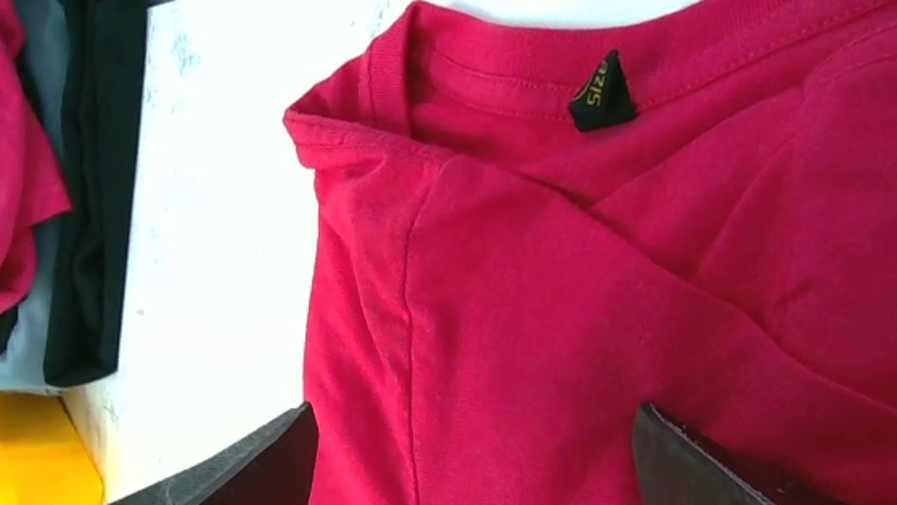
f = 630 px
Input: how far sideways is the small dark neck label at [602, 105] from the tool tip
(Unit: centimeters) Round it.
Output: 3 cm right
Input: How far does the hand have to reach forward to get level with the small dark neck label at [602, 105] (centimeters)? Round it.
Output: about 6 cm
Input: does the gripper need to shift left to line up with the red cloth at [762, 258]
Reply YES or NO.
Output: NO
